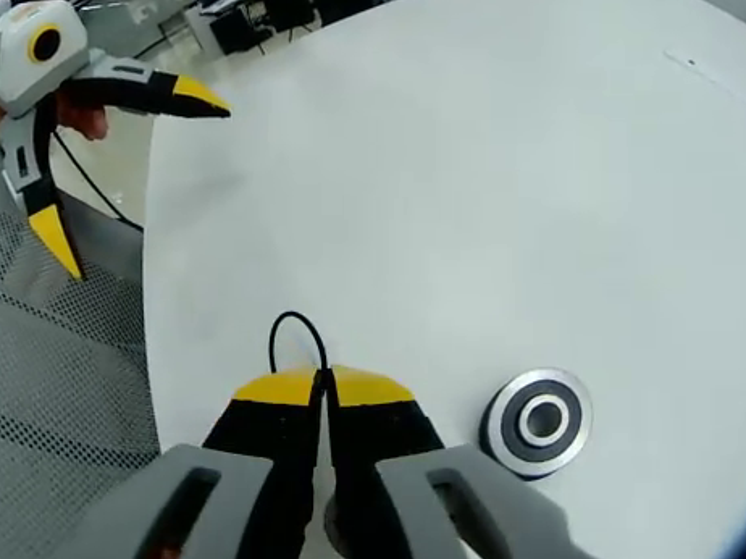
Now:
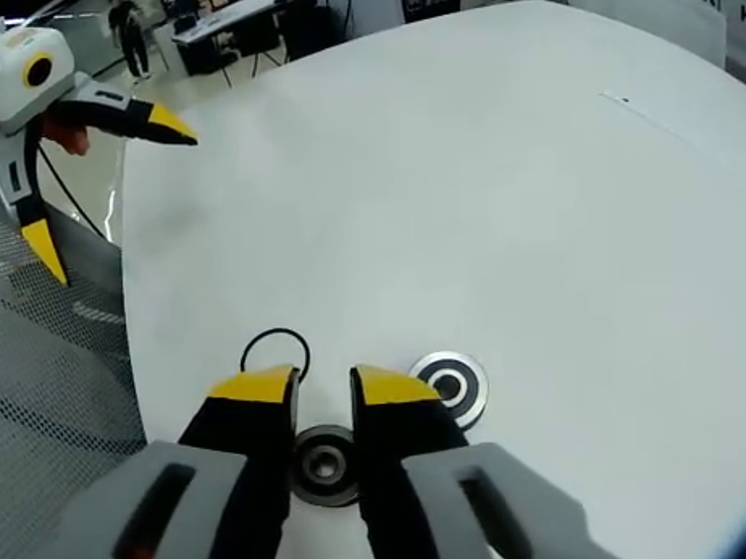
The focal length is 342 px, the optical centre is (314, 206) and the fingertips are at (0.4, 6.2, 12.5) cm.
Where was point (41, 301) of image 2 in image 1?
[54, 297]
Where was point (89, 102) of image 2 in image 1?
[106, 78]
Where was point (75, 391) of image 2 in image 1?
[85, 397]
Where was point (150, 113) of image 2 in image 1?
[175, 85]
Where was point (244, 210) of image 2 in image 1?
[281, 185]
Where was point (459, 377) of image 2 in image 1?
[560, 404]
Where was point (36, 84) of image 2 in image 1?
[44, 59]
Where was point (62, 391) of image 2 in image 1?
[70, 398]
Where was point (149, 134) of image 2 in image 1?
[176, 109]
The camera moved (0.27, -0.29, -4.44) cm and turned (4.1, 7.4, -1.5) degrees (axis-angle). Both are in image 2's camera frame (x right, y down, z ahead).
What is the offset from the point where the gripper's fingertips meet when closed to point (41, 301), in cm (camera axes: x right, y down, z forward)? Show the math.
Same point in image 1: (54, 297)
Lens distortion: significant, but it mostly cancels in the depth
Without the rotation = (54, 297) rotated by (-4.1, -7.4, 1.5) degrees = (-34, 328)
Disparity in x = -34 − 41 = -75 px
Pixels from centre = -34 − 314 = -348 px
Depth = (focal length × move right − pixels from centre × move ahead) ÷ disparity = (342 × 0.27 − (-348) × (-4.44)) ÷ (-75) = (92.34 − 1545.12) ÷ (-75) = -1452.78 ÷ (-75) = 19.4 cm
Right of the camera ≈ -21.2 cm
Down from the camera ≈ 7.4 cm
Offset = (right, down, depth) − fingertips = (-21.2, 7.4, 19.4) − (0.4, 6.2, 12.5) = (-21.6, 1.2, 6.9) cm
If I closed now, would that point be between the fingertips? no
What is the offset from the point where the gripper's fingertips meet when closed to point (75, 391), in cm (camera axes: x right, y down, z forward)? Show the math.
Same point in image 1: (85, 397)
Lens distortion: significant, but it mostly cancels in the depth
Without the rotation = (85, 397) rotated by (-4.1, -7.4, 1.5) degrees = (-5, 446)
Disparity in x = -5 − 75 = -80 px
Pixels from centre = -5 − 314 = -319 px
Depth = (focal length × move right − pixels from centre × move ahead) ÷ disparity = (342 × 0.27 − (-319) × (-4.44)) ÷ (-80) = (92.34 − 1416.36) ÷ (-80) = -1324.02 ÷ (-80) = 16.6 cm
Right of the camera ≈ -16.5 cm
Down from the camera ≈ 12.8 cm
Offset = (right, down, depth) − fingertips = (-16.5, 12.8, 16.6) − (0.4, 6.2, 12.5) = (-16.9, 6.6, 4.1) cm
If I closed now, would that point be between the fingertips? no
